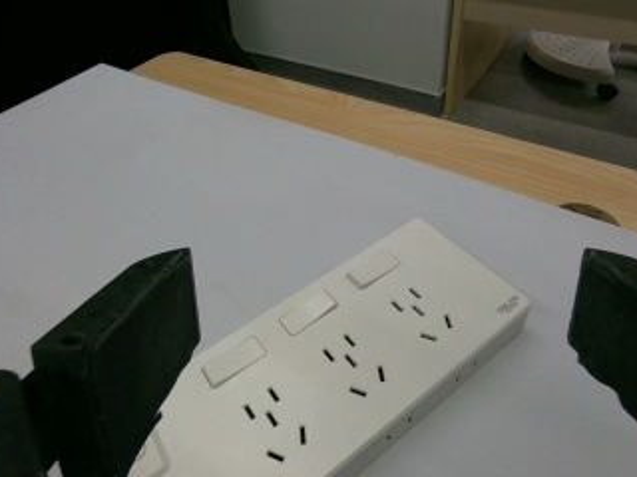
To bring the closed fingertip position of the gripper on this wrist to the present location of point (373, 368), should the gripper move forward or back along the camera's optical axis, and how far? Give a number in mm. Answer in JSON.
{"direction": "forward", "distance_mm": 89}

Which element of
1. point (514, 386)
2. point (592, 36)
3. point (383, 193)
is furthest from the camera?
point (592, 36)

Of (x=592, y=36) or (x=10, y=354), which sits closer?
(x=10, y=354)

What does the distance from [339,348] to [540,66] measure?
1.856m

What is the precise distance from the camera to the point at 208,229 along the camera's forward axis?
31.5cm

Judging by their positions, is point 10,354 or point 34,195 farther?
point 34,195

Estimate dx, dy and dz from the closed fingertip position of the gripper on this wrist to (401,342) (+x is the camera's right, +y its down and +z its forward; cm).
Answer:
(2.5, 4.4, 9.6)

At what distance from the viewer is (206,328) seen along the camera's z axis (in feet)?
0.839

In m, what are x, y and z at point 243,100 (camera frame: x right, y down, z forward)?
(-0.082, -0.152, 0.481)

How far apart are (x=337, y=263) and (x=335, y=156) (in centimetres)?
11.7

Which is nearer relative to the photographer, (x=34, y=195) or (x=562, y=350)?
(x=562, y=350)

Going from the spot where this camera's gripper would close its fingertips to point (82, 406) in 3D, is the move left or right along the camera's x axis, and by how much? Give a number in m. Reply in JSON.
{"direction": "left", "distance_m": 0.048}

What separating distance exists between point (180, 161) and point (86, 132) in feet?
0.404

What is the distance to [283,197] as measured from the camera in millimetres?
329

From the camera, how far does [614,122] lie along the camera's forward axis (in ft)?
4.497

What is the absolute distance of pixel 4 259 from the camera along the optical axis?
1.041 feet

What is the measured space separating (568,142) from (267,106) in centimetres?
121.1

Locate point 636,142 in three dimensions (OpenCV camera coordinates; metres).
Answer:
(0.991, -0.302, 1.285)

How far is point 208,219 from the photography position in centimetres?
32.2

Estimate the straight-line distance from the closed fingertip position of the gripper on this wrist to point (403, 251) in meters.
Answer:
0.140

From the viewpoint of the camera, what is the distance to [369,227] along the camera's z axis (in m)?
0.297

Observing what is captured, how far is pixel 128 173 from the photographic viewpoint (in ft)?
1.224

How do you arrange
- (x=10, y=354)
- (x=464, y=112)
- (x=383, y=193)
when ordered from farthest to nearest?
(x=464, y=112) > (x=383, y=193) > (x=10, y=354)

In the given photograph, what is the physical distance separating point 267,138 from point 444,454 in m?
0.290

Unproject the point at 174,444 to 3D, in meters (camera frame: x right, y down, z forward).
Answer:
(-0.061, 0.088, 0.188)

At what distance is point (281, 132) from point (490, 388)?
27.6cm

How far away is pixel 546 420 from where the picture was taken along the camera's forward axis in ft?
0.648
